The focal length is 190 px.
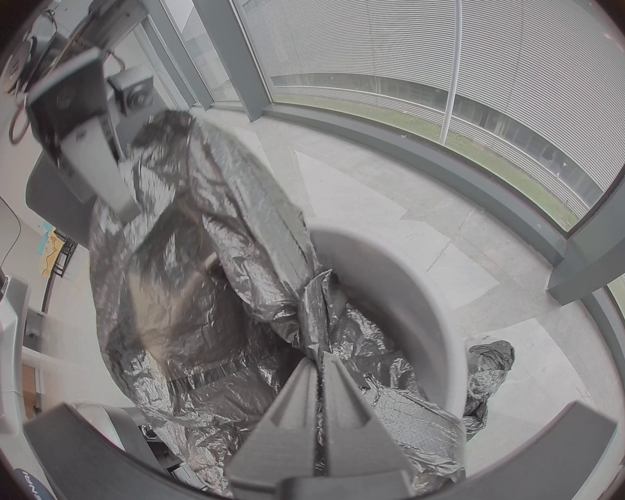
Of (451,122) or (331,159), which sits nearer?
(451,122)

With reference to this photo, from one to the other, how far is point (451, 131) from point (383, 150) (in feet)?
0.684

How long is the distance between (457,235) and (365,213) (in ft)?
0.719

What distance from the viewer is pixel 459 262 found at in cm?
31.8

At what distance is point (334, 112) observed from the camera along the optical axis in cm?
64.4

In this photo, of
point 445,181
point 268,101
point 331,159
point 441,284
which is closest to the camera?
point 441,284

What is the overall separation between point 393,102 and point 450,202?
33.7 centimetres

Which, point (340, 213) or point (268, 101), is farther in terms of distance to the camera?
point (268, 101)

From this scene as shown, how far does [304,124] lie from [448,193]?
657 millimetres

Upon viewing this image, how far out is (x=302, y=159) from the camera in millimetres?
609

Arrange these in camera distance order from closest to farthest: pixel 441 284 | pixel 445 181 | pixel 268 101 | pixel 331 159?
pixel 441 284 → pixel 445 181 → pixel 331 159 → pixel 268 101

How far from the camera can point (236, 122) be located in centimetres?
105.2

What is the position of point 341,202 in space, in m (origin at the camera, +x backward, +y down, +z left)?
(-0.467, -0.122, -0.074)

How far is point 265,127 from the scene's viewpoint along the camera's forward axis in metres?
0.850

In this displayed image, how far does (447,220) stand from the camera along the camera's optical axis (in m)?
0.370

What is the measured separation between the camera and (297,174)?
56.9cm

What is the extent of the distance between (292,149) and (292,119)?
26.0 cm

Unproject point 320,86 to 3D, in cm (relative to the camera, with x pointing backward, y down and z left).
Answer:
(-59.1, -64.2, -2.6)

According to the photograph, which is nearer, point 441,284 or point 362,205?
point 441,284

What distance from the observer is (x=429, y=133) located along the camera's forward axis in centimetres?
42.3

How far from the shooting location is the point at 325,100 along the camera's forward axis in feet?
2.079

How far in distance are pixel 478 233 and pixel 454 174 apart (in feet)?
0.525

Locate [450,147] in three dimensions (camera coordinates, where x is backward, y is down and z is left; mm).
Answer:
(-400, -287, -376)
